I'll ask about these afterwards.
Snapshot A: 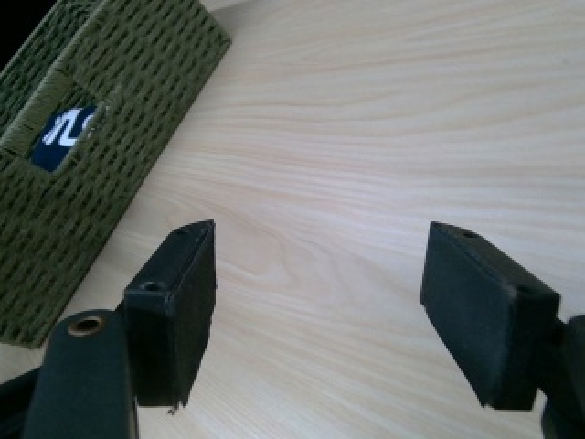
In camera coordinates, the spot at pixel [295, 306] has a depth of 22.9 cm.
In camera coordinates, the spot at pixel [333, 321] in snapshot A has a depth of 21.1 cm.
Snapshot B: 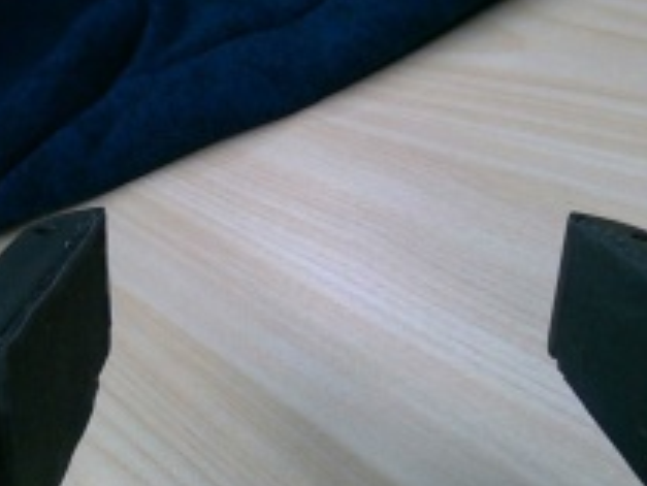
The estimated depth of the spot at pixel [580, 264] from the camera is 9.6 cm.
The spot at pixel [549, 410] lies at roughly 14.1 cm from the camera.
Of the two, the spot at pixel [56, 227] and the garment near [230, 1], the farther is the garment near [230, 1].
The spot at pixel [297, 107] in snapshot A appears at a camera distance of 31.9 cm.
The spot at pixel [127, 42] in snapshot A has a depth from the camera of 36.9 cm.
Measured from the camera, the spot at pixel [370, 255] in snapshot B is 17.6 cm away.
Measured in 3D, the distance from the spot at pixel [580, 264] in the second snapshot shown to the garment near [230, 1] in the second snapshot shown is 20.2 cm.
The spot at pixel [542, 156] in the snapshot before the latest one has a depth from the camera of 19.1 cm.
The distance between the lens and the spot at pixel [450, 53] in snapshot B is 21.7 cm.
